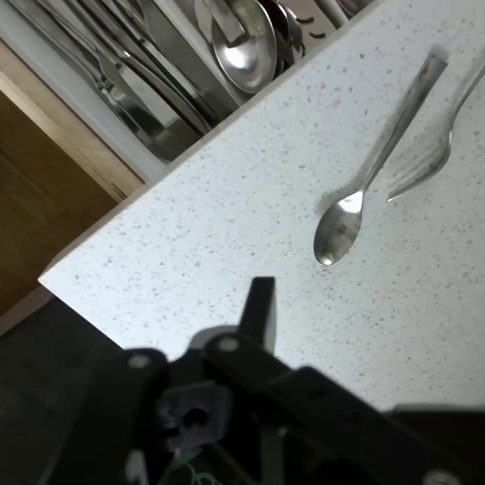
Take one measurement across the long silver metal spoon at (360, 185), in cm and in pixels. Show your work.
True size: about 17.8 cm
Opposite edges: (320, 262), (433, 47)
Size in pixels = sqrt((433 - 320)^2 + (262 - 47)^2) = 243 px
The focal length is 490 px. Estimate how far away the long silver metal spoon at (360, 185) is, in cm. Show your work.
Distance = focal length * true size / size in pixels = 490 * 17.8 / 243 = 35.9 cm
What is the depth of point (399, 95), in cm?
35.5
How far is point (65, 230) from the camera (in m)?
1.407
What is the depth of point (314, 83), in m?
0.346
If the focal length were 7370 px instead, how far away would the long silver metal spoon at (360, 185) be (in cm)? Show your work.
Distance = focal length * true size / size in pixels = 7370 * 17.8 / 243 = 539.9 cm
